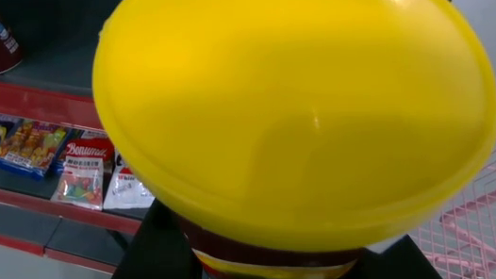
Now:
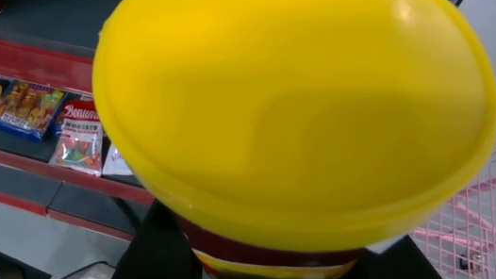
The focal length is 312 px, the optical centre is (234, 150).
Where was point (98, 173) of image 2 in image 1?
[99, 208]
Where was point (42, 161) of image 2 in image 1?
[44, 198]
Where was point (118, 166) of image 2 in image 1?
[119, 200]
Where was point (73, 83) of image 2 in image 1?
[83, 121]
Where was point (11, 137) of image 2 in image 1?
[14, 176]
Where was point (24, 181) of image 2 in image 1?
[21, 221]
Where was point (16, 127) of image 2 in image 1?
[19, 166]
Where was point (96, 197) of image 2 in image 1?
[94, 234]
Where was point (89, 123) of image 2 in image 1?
[90, 160]
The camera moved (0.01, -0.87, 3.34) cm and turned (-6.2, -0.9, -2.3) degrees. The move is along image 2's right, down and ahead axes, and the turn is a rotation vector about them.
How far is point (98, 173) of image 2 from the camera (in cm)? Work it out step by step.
Same point in image 1: (99, 208)
Lens distortion: small
Corrected for the turn = (99, 208) rotated by (6.2, 0.9, 2.3) degrees = (105, 168)
Disparity in x = 105 - 98 = 7 px, too small to triangulate
Estimated depth ≈ 68.6 cm
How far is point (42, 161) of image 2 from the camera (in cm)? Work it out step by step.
Same point in image 1: (44, 198)
Lens distortion: small
Corrected for the turn = (44, 198) rotated by (6.2, 0.9, 2.3) degrees = (51, 156)
Disparity in x = 51 - 42 = 9 px, too small to triangulate
Estimated depth ≈ 69.9 cm
